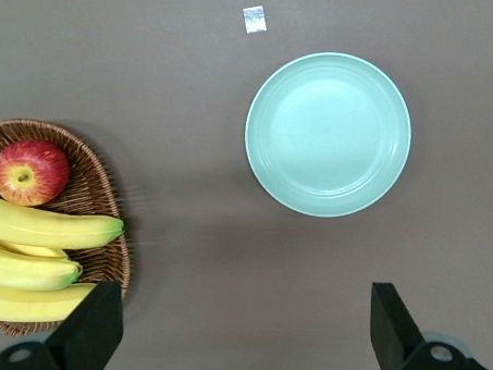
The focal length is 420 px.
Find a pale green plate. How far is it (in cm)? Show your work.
Location: (328, 133)
Edge pixels: (269, 193), (386, 76)
Size in pixels = √((386 − 269)² + (193 − 76)²) = 165 px
True size ≈ 19.7 cm
Depth = focal length × true size ÷ size in pixels = 420 × 19.7 ÷ 165 = 50.1 cm
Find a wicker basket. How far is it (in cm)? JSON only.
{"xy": [88, 193], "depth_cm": 51.0}
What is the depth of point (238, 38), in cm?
50.7
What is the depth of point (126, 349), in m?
0.550
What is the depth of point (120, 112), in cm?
51.4
